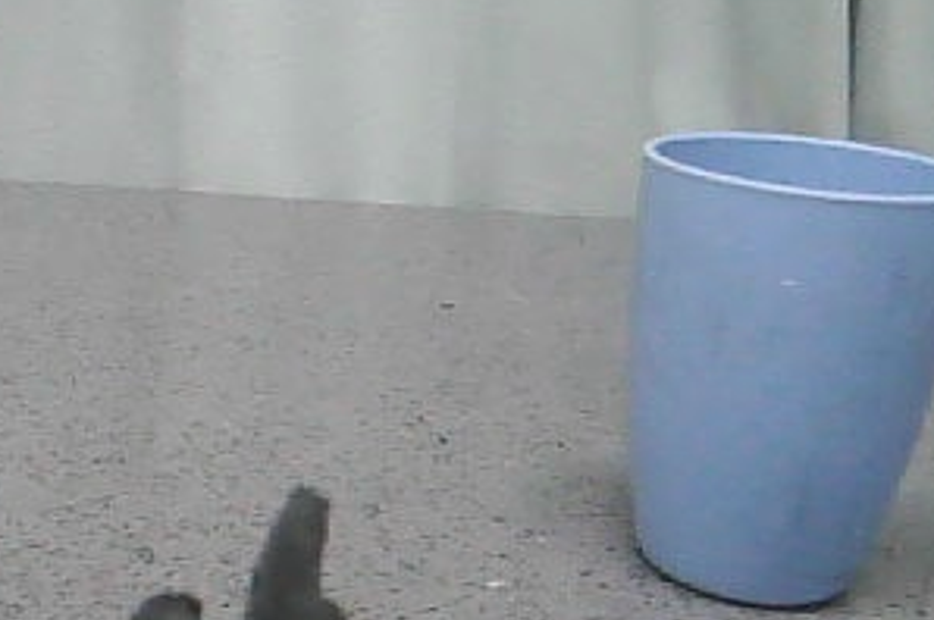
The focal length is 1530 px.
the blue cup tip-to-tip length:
12 centimeters
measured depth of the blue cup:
35 centimeters
